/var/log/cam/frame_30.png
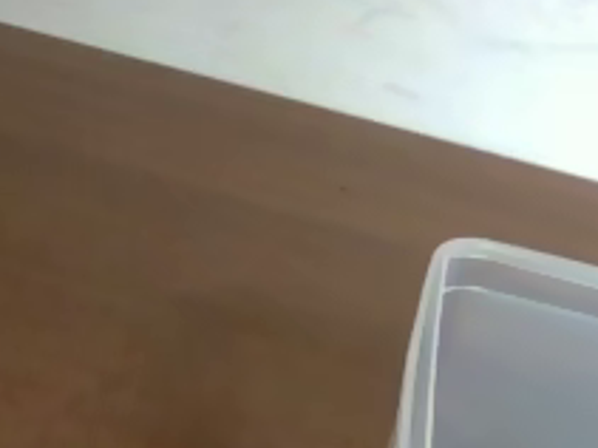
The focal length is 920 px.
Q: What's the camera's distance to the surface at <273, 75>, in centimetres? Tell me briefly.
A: I'd estimate 64 centimeters.
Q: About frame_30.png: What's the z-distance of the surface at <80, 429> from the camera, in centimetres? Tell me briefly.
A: Roughly 33 centimeters.
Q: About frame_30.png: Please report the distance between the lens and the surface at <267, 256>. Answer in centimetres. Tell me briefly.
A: Its depth is about 47 centimeters.
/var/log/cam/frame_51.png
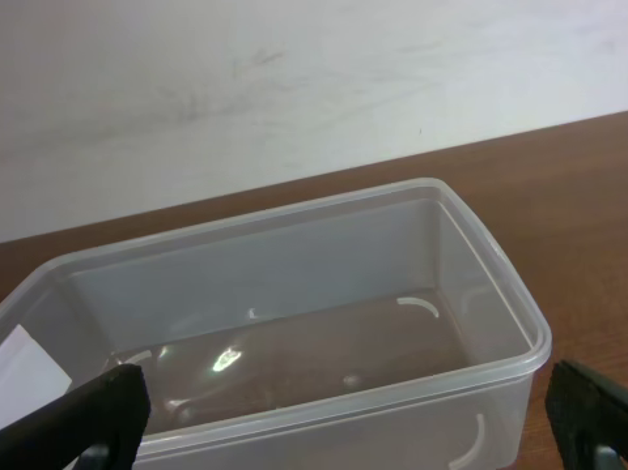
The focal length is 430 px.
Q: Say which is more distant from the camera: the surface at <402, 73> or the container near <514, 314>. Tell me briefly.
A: The surface at <402, 73> is farther.
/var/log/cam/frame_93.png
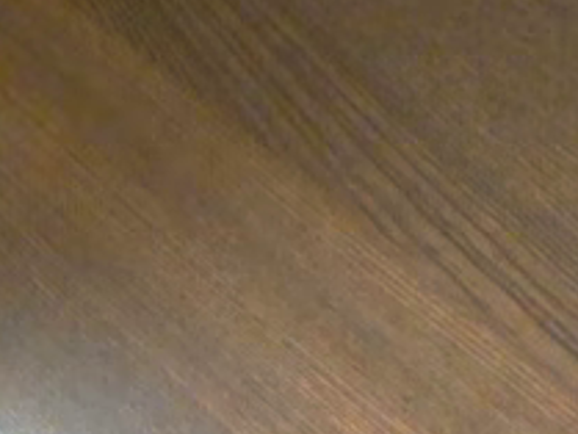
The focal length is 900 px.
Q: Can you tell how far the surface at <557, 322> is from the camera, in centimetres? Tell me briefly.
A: Roughly 35 centimeters.
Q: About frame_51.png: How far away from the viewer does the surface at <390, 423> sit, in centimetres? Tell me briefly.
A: Estimated at 19 centimeters.
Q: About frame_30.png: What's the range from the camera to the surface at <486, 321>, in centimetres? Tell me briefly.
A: Approximately 33 centimeters.
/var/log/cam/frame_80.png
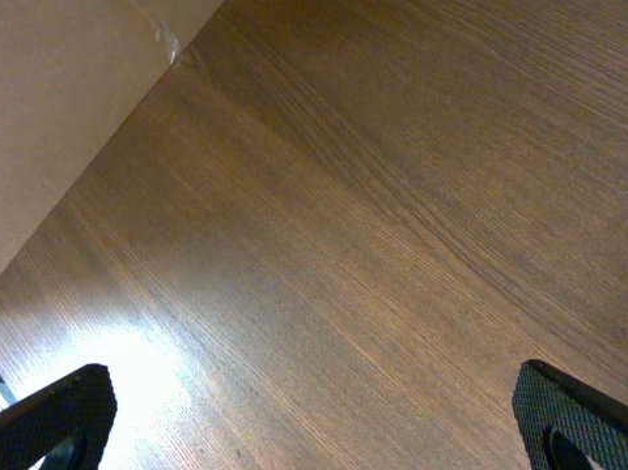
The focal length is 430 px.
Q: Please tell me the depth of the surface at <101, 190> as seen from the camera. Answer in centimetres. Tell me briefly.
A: About 46 centimeters from the camera.
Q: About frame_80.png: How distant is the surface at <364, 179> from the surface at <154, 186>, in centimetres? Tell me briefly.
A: Roughly 22 centimeters in a straight line.
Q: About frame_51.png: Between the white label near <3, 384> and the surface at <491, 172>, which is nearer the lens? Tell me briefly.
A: Pretty sure it's the white label near <3, 384>.
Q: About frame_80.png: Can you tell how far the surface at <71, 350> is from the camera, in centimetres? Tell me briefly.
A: 43 centimeters, roughly.
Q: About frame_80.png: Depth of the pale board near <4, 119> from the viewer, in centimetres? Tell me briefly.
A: The depth is 37 centimeters.
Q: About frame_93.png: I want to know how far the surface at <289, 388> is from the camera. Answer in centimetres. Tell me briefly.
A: 36 centimeters or so.
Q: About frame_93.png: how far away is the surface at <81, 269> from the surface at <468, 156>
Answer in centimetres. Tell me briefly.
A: Straight line: 18 centimeters.
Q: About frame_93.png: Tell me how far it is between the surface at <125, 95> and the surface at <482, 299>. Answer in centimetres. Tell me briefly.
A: It comes to 19 centimeters.
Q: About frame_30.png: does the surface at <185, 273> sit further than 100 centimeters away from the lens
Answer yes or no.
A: no
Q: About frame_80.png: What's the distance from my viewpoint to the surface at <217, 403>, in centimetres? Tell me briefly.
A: Its depth is about 38 centimeters.
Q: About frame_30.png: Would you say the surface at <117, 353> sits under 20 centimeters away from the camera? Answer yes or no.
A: no
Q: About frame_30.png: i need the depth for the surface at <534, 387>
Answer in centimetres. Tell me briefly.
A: Close to 34 centimeters.
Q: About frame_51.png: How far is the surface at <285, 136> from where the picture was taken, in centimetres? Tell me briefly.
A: Somewhere near 60 centimeters.
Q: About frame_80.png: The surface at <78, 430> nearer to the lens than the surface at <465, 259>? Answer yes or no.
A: yes
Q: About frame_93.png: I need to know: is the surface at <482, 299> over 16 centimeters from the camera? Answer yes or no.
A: yes
